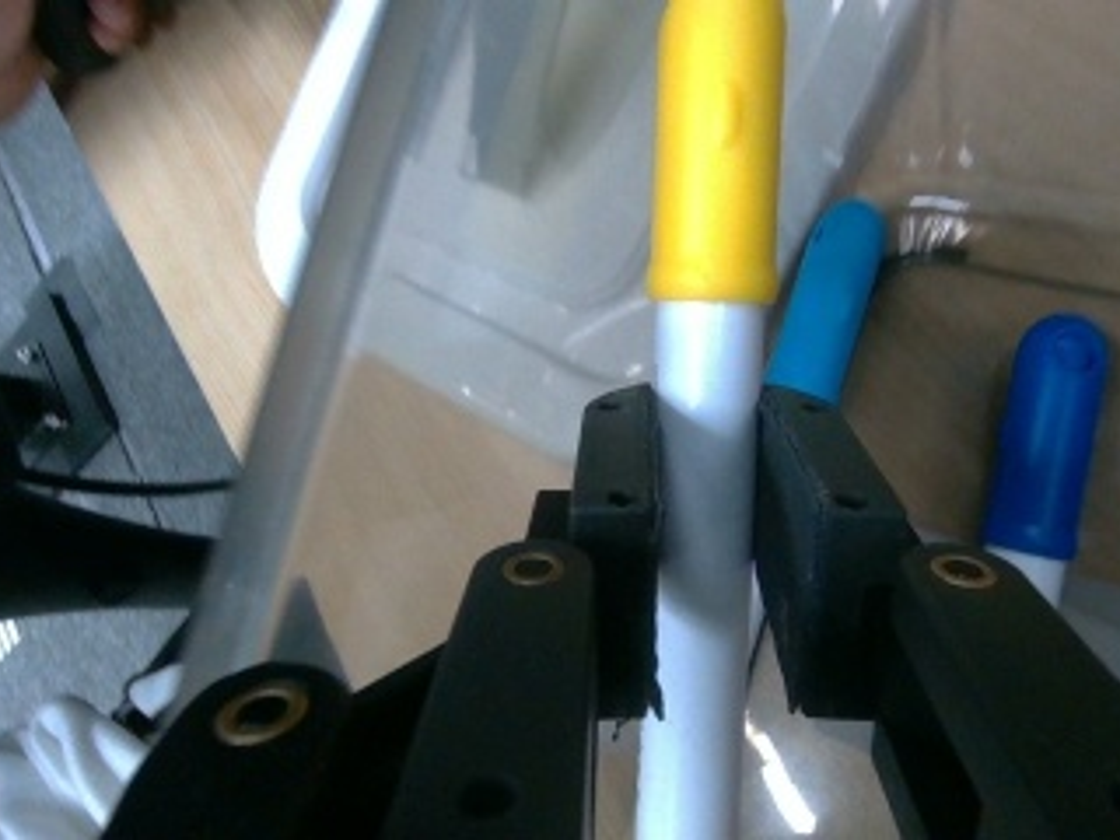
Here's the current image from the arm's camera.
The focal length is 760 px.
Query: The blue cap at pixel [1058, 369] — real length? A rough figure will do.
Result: around 0.05 metres
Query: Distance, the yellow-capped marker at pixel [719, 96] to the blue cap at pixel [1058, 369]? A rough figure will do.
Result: It comes to 0.10 metres.
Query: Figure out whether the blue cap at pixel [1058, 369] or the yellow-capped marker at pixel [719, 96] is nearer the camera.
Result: The yellow-capped marker is closer to the camera.
